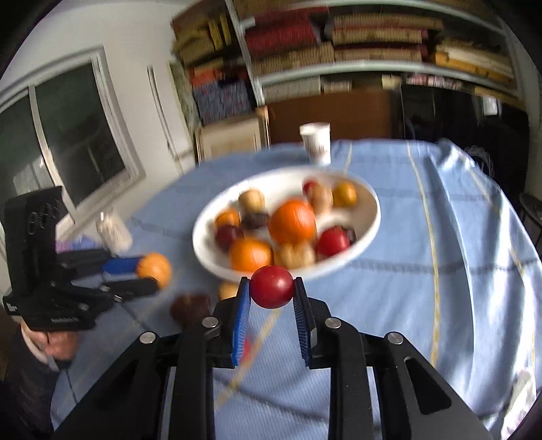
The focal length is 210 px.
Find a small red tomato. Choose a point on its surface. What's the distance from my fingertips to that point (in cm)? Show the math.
Where the fingertips would meet: at (274, 288), depth ≈ 12.9 cm
Small red tomato: at (271, 283), depth ≈ 11.2 cm
Forward = object depth − fingertip depth = 11.2 − 12.9 = -1.7 cm
Right of the fingertips ≈ -0.1 cm
Down from the fingertips ≈ -0.7 cm
Distance = √(forward² + right² + down²) = √((-1.7)² + (-0.1)² + (-0.7)²) = 1.8 cm
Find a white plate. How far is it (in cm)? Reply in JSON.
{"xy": [279, 185], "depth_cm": 37.6}
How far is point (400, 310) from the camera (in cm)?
15.8
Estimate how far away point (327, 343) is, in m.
0.072
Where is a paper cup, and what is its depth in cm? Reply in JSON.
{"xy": [315, 133], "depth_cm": 42.8}
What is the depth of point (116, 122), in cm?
101.0
